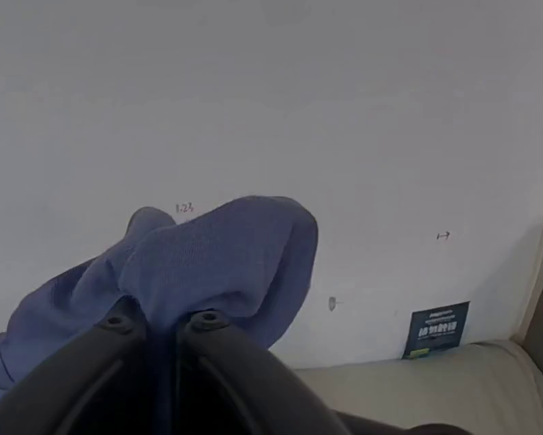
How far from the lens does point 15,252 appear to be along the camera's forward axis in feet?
2.920

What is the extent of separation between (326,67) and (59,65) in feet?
1.882

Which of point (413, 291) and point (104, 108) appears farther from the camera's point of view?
point (413, 291)

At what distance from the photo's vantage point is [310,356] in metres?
1.041

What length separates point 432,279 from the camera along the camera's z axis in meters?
0.965

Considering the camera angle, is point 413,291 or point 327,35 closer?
point 327,35

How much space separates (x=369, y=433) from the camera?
72 mm

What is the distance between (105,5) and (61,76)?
0.620ft

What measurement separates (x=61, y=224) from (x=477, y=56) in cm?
104.6

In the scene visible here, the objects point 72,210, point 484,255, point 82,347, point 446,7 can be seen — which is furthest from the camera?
point 484,255

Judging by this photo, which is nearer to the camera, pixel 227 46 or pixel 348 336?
pixel 227 46

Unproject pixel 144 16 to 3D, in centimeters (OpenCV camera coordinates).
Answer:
(-24.1, -40.2, 67.0)

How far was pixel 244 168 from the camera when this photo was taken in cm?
81.6

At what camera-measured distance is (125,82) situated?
0.724 metres

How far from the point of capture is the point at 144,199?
833 mm

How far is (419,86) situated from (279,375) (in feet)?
2.669

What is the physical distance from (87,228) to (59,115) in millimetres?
283

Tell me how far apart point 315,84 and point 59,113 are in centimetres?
56.4

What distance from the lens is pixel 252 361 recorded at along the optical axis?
83mm

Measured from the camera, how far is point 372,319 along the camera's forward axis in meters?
1.002

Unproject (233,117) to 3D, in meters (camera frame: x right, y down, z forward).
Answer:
(-0.074, -0.203, 0.769)

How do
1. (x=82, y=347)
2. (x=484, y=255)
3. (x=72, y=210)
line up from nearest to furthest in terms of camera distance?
(x=82, y=347)
(x=72, y=210)
(x=484, y=255)

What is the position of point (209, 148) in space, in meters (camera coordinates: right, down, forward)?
(-0.129, -0.143, 0.794)
